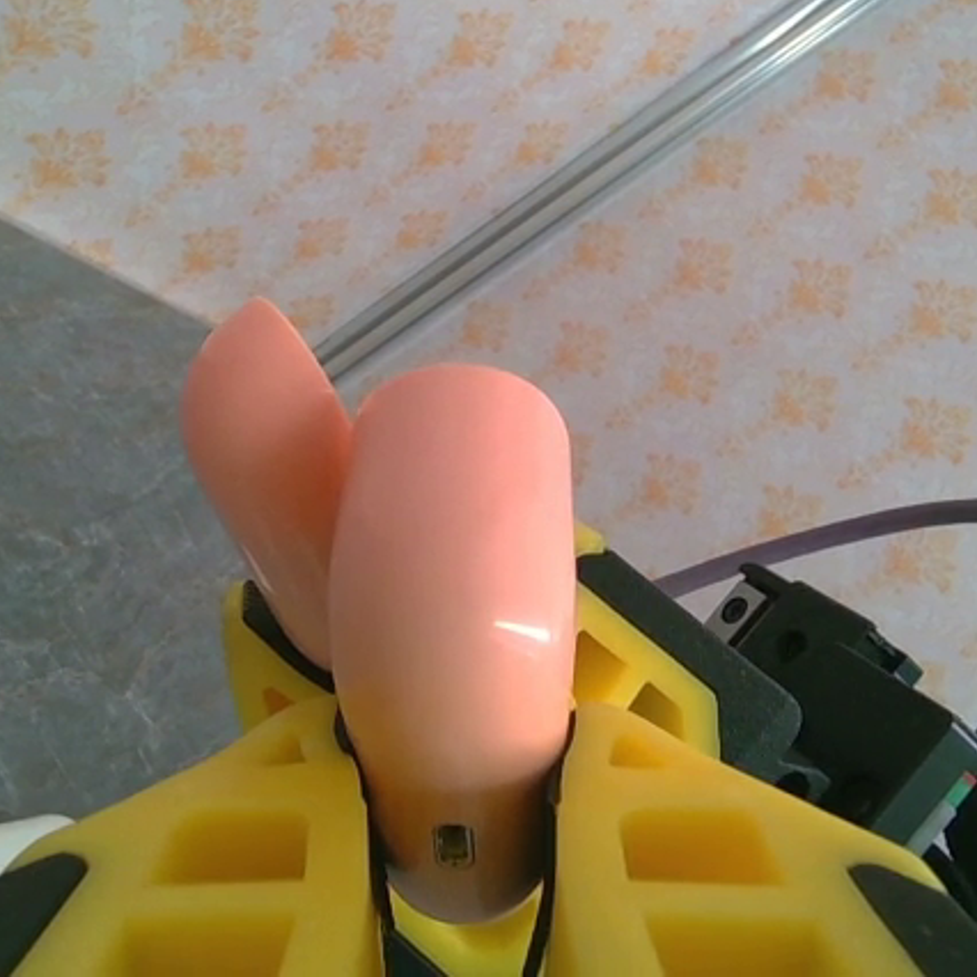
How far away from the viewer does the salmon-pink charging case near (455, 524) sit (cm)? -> The camera is 7.2 cm from the salmon-pink charging case near (455, 524).
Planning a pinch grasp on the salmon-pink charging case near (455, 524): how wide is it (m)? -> Maybe 0.020 m.
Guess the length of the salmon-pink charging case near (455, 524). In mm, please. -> It comes to about 52 mm.
